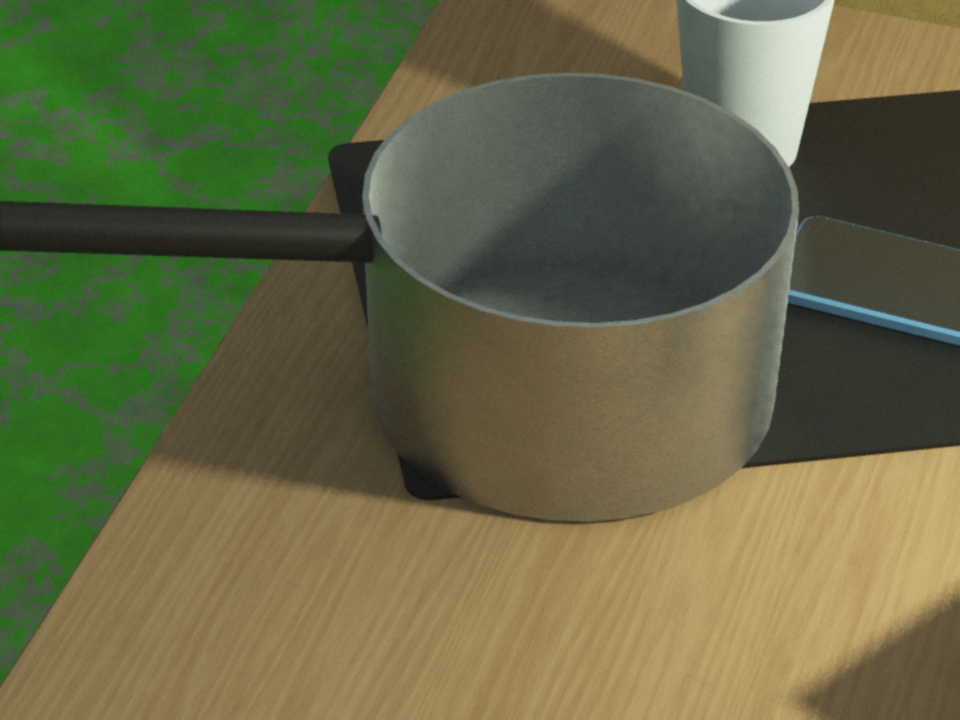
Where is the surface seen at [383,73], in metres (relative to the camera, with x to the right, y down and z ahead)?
(-0.090, -0.269, 2.942)

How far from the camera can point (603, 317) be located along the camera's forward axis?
1548mm

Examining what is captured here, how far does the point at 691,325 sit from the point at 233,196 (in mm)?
1449

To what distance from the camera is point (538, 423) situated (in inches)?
55.10

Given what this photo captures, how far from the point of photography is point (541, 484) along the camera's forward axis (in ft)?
4.667

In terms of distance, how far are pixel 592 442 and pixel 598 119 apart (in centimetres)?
19.8

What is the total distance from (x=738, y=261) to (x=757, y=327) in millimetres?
119

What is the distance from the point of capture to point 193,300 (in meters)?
2.665

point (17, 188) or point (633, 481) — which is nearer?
point (633, 481)

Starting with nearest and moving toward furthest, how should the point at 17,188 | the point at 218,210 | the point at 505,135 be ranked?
the point at 218,210, the point at 505,135, the point at 17,188

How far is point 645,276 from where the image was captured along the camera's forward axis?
5.166 ft

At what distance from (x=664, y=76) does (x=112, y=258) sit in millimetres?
1069

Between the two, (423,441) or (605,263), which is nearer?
(423,441)

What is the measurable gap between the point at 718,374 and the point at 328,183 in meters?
0.319

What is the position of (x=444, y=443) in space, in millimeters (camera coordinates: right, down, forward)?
(-16, 38, 1433)

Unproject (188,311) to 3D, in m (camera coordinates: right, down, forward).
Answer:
(-0.246, -0.041, 2.653)

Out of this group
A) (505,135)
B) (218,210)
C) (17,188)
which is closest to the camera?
(218,210)

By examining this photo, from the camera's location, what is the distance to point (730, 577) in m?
1.411

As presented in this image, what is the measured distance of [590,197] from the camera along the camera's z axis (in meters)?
1.557

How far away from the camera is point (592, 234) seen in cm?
157.0

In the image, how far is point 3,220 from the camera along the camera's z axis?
4.493 feet

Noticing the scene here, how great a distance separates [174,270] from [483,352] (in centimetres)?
134.3

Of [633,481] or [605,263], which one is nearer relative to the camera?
[633,481]
